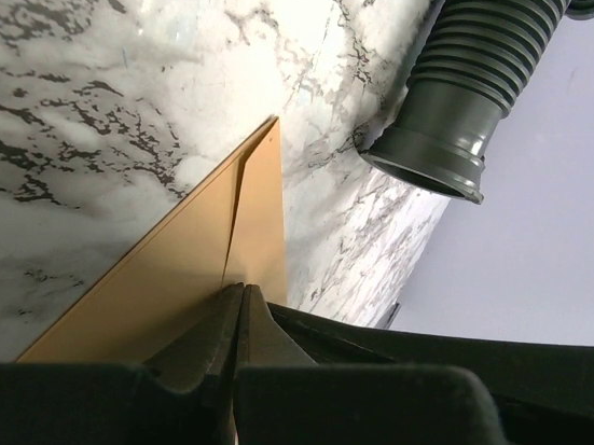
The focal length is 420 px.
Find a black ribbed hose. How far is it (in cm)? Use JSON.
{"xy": [497, 22], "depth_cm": 16.1}
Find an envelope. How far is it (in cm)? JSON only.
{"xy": [219, 239], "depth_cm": 12.5}
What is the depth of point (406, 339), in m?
0.14
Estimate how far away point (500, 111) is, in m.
0.17
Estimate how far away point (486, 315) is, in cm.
78.3
